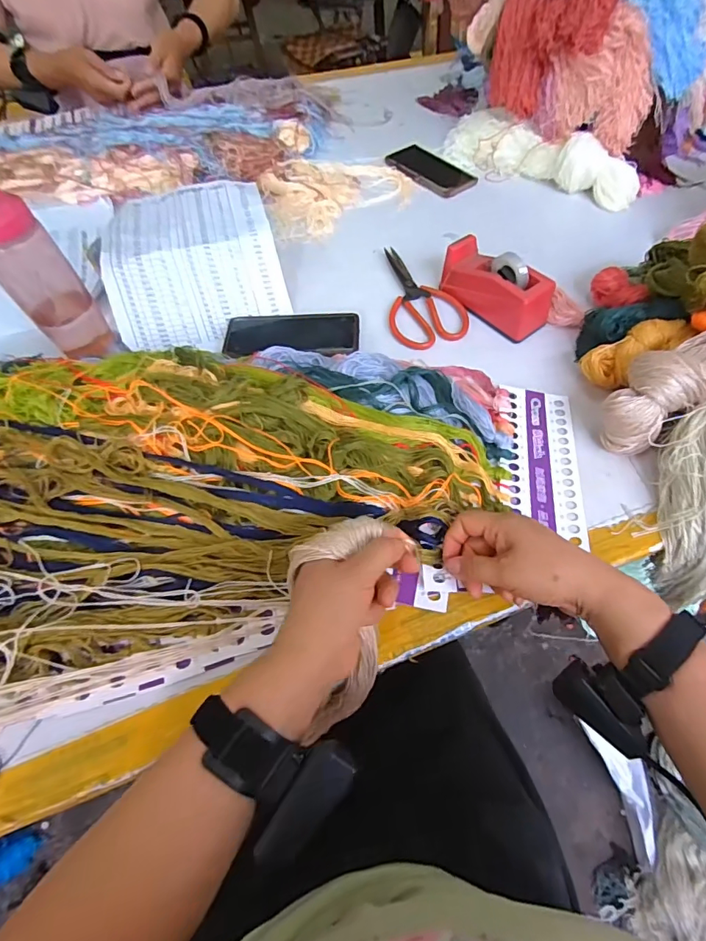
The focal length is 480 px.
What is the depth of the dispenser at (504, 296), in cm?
61.7
